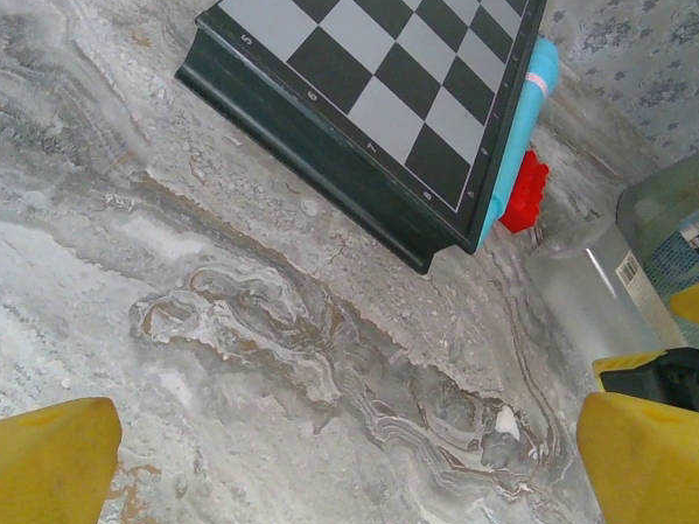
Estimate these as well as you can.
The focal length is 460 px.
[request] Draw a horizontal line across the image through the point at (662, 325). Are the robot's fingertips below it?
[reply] Yes.
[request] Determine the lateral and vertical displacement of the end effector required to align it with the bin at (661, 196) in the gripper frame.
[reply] Right 29.0cm, down 6.4cm.
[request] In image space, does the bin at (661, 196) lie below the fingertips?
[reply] No.
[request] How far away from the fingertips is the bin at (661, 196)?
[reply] 44.4cm.
